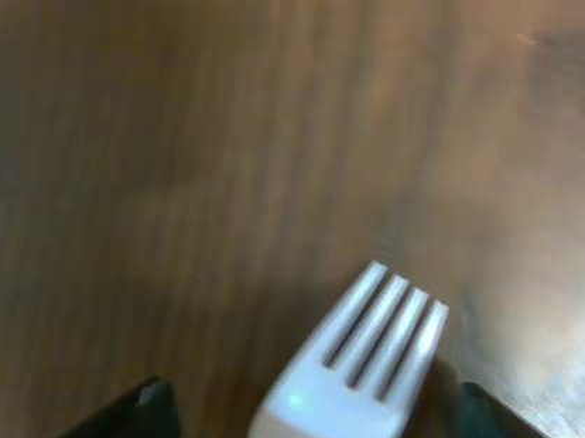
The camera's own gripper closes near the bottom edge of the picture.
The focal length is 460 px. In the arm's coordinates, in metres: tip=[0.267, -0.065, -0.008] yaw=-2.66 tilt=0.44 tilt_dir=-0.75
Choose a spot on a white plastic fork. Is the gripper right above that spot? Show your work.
White plastic fork: pixel (348, 375)
Spot straight below the gripper: (311, 413)
Gap right in the image ≈ 0.008 m
Gap up in the image ≈ 0.008 m
Image right, in the arm's axes = (cos(yaw), sin(yaw)) = (cos(-2.66), sin(-2.66)) = (-0.886, -0.463)
Image up, in the arm's axes = (-sin(yaw), cos(yaw)) = (0.463, -0.886)
Move = gap right × image right + gap up × image up = 0.008 × (-0.886, -0.463) + 0.008 × (0.463, -0.886) = (-0.003, -0.011) m
New position = tip + move = (0.267, -0.065) + (-0.003, -0.011) = (0.264, -0.076) m
Length of the move = √((-0.003)² + (-0.011)²) = 0.011 m
Lined up (within 0.02 m)? 0.011 < 0.02, so yes
